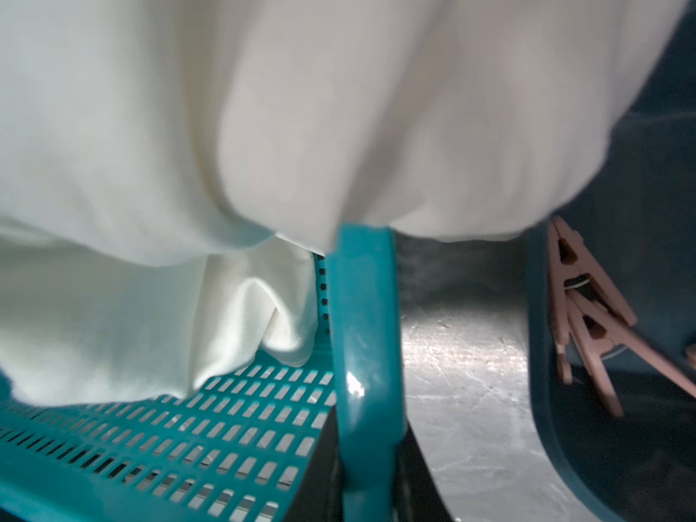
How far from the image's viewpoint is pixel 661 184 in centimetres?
12.7

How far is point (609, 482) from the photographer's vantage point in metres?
0.11

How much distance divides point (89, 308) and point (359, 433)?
0.09m

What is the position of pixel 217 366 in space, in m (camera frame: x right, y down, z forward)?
(-0.066, 0.050, 0.154)

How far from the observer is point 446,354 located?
0.17 meters

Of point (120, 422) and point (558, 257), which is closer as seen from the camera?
point (558, 257)

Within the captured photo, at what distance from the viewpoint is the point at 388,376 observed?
0.06 m

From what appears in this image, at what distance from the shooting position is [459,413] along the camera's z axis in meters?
0.18

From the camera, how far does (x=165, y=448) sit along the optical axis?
0.14m

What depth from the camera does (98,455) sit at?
14.7cm

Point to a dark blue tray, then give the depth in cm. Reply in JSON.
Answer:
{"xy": [674, 225], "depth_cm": 12.7}

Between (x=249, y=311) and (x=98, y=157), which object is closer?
(x=98, y=157)

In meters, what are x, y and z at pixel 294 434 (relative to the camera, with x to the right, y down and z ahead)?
(-0.024, 0.073, 0.135)

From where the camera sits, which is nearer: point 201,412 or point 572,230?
point 572,230

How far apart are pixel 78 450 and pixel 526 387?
233mm

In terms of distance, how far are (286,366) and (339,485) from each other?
0.12 m

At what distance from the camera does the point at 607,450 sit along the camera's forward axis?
0.13 metres

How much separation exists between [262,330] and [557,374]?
15.2 cm
